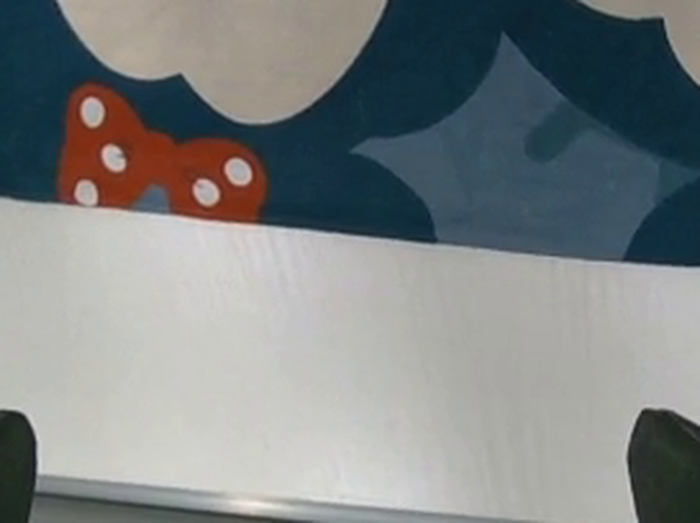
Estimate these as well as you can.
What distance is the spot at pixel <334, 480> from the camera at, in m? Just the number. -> 0.366
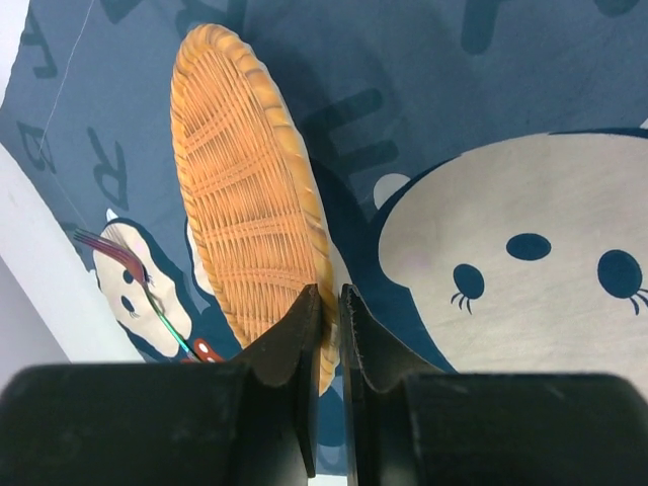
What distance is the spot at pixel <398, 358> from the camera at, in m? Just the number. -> 0.080
